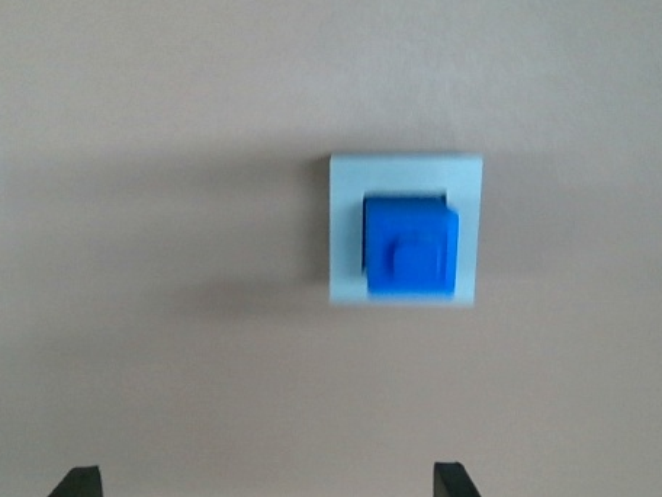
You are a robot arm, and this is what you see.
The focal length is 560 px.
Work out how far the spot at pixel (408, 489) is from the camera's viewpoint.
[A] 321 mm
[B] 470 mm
[B] 470 mm
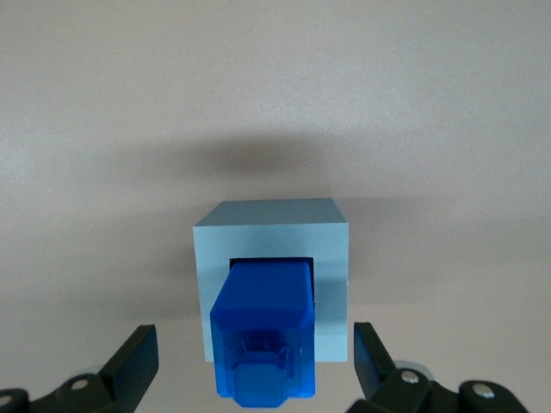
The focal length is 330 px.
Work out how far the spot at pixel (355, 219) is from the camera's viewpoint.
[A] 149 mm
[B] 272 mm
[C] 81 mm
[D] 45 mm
[B] 272 mm
